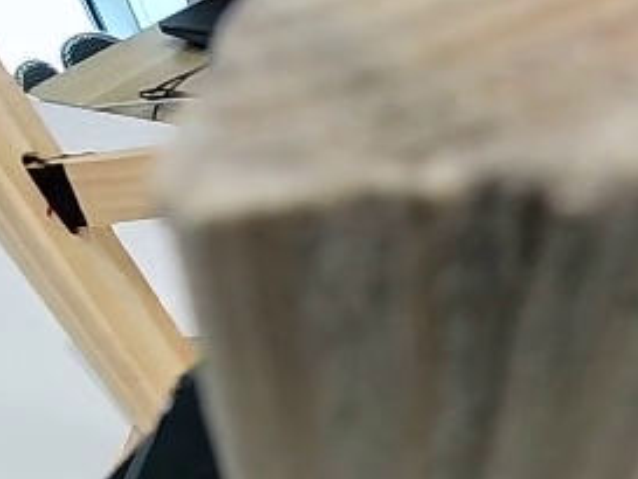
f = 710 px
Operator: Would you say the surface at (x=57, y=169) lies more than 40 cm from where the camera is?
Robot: No.
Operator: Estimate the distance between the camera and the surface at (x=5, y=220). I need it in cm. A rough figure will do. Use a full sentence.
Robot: The surface at (x=5, y=220) lies at roughly 19 cm from the camera.
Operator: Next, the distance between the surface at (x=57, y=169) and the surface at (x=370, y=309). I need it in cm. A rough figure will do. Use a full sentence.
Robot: The surface at (x=370, y=309) lies at a distance from the surface at (x=57, y=169) of about 16 cm.
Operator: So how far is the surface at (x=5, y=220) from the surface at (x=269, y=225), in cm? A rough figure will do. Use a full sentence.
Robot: The distance separating the surface at (x=5, y=220) and the surface at (x=269, y=225) is roughly 17 cm.
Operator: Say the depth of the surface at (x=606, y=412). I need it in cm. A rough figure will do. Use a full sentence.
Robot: The photo places the surface at (x=606, y=412) at a depth of 5 cm.
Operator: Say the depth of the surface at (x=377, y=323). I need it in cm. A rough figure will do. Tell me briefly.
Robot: The scene depth at the surface at (x=377, y=323) is 4 cm.
